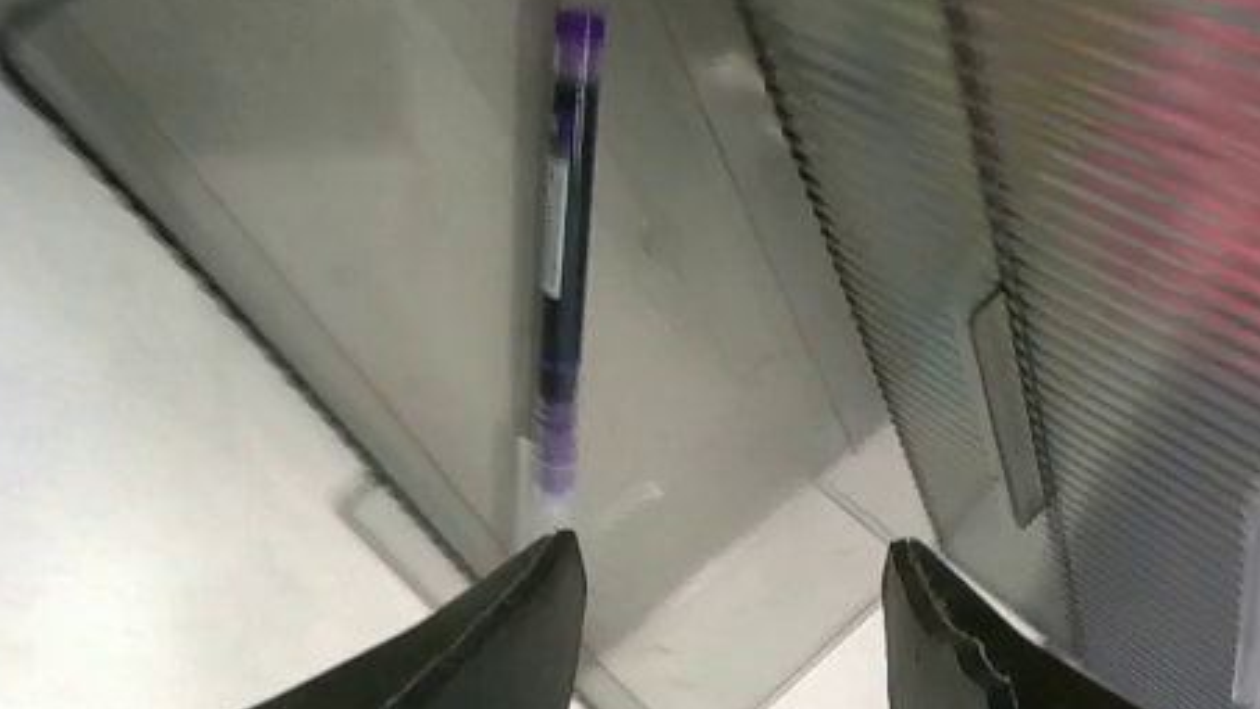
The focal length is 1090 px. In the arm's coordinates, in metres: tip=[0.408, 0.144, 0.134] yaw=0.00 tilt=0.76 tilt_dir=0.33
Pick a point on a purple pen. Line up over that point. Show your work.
Purple pen: pixel (560, 259)
Spot straight below the gripper: (358, 257)
Error right in the picture ≈ 0.039 m
Error up in the picture ≈ -0.010 m
Picture right, in the arm's axes = (cos(yaw), sin(yaw)) = (cos(0.00), sin(0.00)) = (1.000, 0.000)
Picture up, in the arm's axes = (-sin(yaw), cos(yaw)) = (0.000, 1.000)
Move = error right × picture right + error up × picture up = 0.039 × (1.000, 0.000) + (-0.010) × (0.000, 1.000) = (0.039, -0.010) m
Goal = tip + move = (0.408, 0.144) + (0.039, -0.010) = (0.447, 0.134) m
Length of the move = √(0.039² + (-0.010)²) = 0.040 m
Lined up before moving (within 0.02 m)? 0.040 ≥ 0.02, so no
